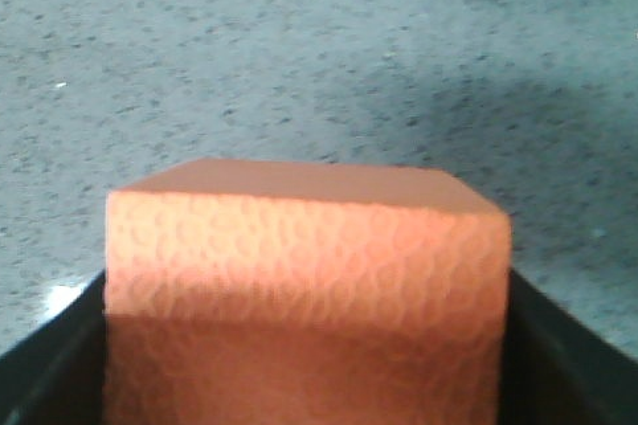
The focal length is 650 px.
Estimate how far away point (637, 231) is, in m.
0.241
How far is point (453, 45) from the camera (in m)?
0.258
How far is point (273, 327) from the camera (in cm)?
8.8
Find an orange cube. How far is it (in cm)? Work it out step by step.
Pixel: (301, 309)
Opposite edges: (106, 307), (504, 312)
Size in the image = sqrt((504 - 106)^2 + (312 - 307)^2) = 398 px
Actual size ≈ 5.4 cm
Depth = focal length * actual size / size in the image = 650 * 5.4 / 398 = 8.8 cm
